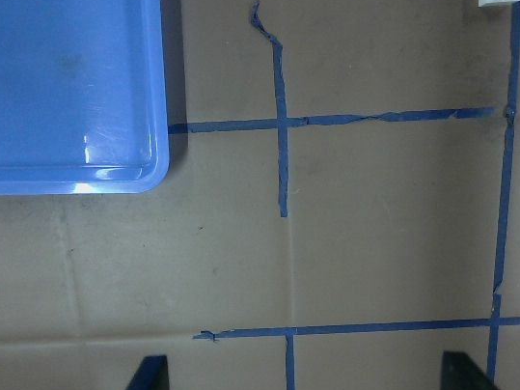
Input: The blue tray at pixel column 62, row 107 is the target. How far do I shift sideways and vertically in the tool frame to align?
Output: 22.8 cm left, 12.1 cm up.
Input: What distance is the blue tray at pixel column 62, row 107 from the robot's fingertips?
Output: About 41.1 cm.
